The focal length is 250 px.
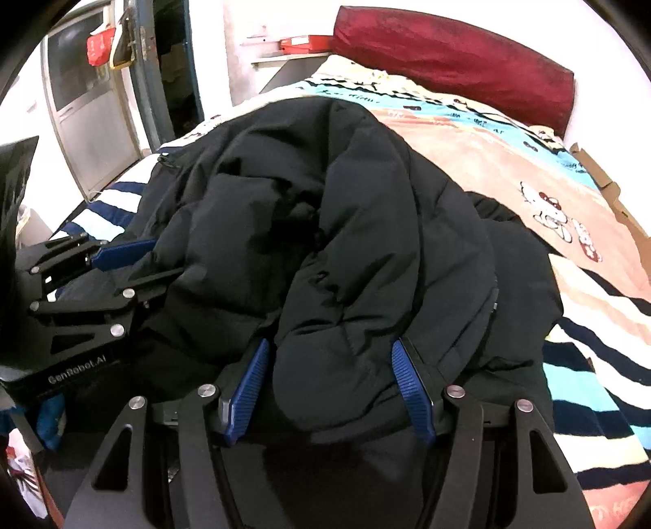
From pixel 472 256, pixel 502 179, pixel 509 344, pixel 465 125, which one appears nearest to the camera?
pixel 472 256

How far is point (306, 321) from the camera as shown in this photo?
119 millimetres

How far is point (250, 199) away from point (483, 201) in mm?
229

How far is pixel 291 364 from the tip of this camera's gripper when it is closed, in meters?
0.029

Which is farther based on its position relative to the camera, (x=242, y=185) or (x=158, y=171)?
(x=158, y=171)

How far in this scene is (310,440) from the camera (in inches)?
4.53

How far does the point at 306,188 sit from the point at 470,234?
0.330 feet

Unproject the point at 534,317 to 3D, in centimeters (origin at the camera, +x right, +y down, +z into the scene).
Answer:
(17.5, 3.4, 16.3)

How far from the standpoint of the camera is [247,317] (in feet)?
0.366

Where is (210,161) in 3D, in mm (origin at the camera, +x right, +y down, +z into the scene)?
(-85, -82, 147)

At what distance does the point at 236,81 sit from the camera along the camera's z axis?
37.59 inches

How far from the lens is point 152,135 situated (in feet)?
4.175

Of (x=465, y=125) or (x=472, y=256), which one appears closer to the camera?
(x=472, y=256)

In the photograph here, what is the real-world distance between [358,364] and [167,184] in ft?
0.861

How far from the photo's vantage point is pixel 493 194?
0.399m

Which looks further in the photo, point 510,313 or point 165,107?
point 165,107

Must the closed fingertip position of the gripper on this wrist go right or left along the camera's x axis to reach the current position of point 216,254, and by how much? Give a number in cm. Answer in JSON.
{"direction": "left", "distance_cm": 5.5}

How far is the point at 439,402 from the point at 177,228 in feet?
0.520

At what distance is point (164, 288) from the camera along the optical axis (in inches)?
4.75

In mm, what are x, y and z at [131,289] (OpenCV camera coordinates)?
(-105, 6, 101)

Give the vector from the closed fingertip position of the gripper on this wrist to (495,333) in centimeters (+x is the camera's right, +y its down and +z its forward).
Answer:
(12.6, 0.7, 3.3)

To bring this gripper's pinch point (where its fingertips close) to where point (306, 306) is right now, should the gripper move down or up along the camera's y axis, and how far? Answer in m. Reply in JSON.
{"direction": "up", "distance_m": 0.023}

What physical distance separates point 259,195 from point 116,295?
0.093m

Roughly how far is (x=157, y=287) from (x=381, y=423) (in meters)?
0.145

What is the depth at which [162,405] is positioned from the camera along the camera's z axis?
2.49 inches

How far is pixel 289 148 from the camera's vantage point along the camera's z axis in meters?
0.134

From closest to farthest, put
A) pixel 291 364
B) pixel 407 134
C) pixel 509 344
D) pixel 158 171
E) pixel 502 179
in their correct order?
1. pixel 291 364
2. pixel 509 344
3. pixel 158 171
4. pixel 502 179
5. pixel 407 134
